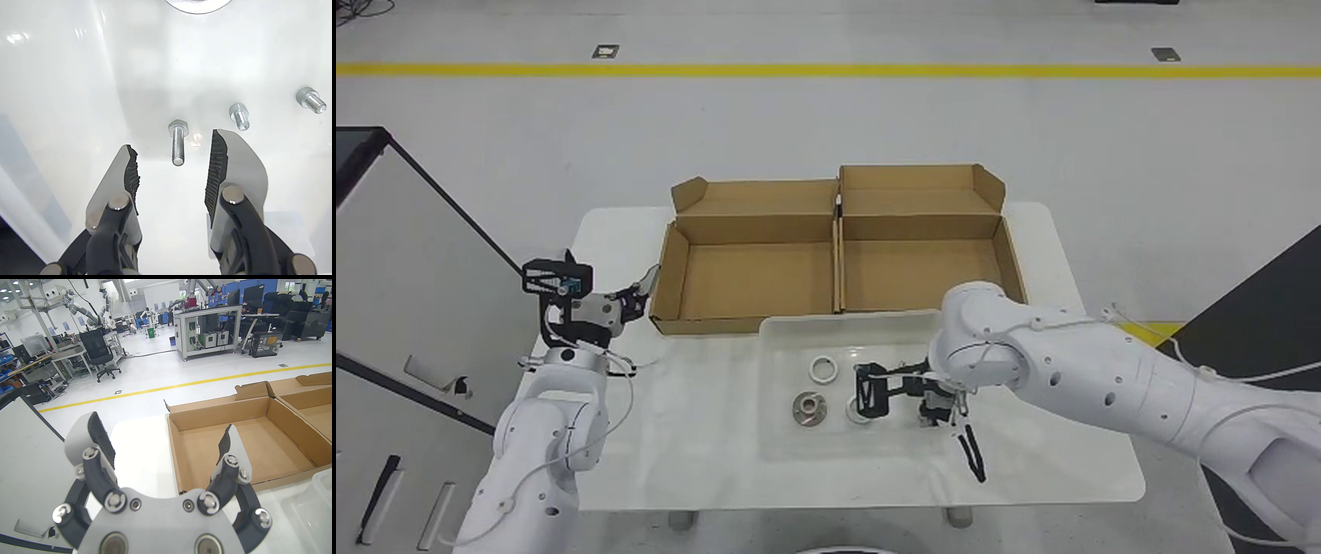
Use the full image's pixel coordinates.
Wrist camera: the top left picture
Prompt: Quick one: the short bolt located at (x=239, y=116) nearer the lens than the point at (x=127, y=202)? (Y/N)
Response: N

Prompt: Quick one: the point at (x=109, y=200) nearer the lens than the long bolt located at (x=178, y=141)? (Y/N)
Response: Y

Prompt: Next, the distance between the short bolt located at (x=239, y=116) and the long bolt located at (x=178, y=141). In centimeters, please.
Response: 4.4 cm

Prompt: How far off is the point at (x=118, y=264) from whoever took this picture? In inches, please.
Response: 2.5 in

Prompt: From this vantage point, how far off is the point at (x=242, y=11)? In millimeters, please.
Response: 113 mm

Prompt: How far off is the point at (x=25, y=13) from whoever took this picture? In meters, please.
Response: 0.126 m

